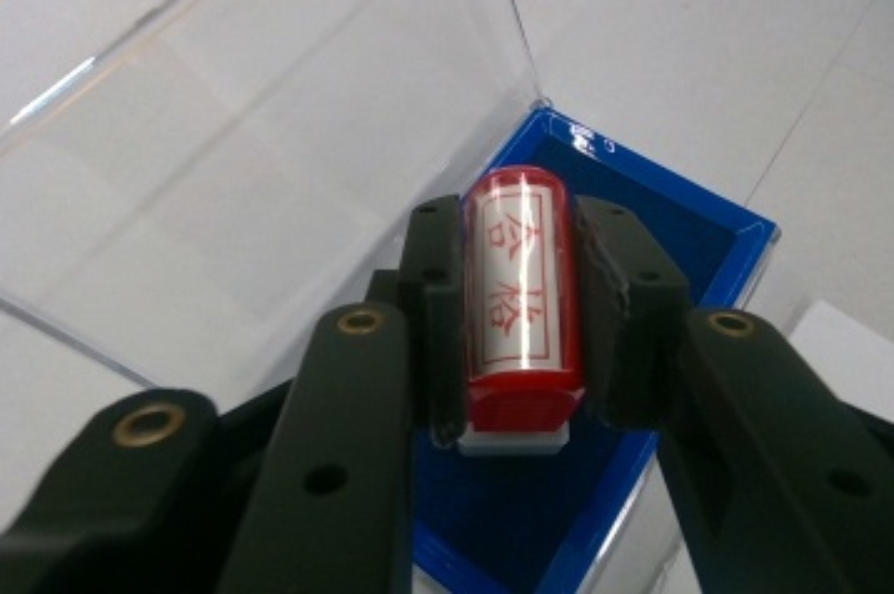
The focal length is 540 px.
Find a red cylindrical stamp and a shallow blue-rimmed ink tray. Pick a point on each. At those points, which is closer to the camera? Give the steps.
Red cylindrical stamp: at (520, 300), depth ≈ 10.1 cm
Shallow blue-rimmed ink tray: at (518, 512), depth ≈ 12.9 cm
Compare the depths: 10.1 < 12.9
Answer: red cylindrical stamp
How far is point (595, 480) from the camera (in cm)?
13.2
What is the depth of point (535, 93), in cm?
19.9
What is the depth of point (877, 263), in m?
0.170
